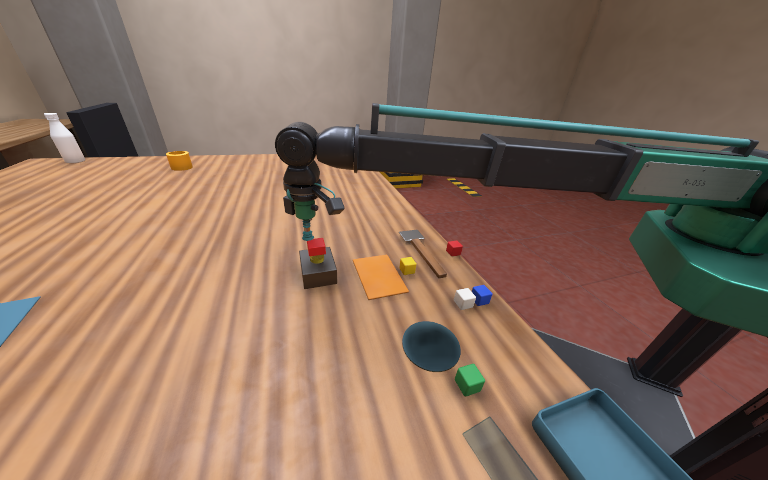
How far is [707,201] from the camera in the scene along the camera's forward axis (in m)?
0.522

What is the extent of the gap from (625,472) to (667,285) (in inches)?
16.38

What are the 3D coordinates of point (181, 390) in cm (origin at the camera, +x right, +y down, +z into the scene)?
(-28.2, 20.9, 37.7)

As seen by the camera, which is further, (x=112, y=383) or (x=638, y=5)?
(x=638, y=5)

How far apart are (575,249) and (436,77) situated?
9.436 ft

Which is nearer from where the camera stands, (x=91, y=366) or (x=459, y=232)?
(x=91, y=366)

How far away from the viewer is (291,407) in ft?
1.206

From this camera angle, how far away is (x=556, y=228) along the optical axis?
2554 millimetres

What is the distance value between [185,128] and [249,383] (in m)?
3.742

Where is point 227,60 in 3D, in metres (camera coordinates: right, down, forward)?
(-1.692, -1.941, 2.927)

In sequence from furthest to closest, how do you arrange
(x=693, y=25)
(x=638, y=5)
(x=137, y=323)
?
1. (x=638, y=5)
2. (x=693, y=25)
3. (x=137, y=323)

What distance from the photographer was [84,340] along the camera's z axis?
1.416 feet

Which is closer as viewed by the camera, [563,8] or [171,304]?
[171,304]

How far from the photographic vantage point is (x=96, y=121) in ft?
4.878

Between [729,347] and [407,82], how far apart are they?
2.919 metres

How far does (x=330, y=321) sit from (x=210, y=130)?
3636 millimetres

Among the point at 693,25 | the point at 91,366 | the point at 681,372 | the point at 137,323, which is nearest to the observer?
the point at 91,366

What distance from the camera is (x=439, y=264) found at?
0.649 m

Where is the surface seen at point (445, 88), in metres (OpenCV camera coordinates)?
(0.872, -2.148, 3.838)

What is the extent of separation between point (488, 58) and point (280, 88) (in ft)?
9.416

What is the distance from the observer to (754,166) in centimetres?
48.8

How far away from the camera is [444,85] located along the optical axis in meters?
3.812

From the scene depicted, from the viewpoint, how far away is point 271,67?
308.1cm
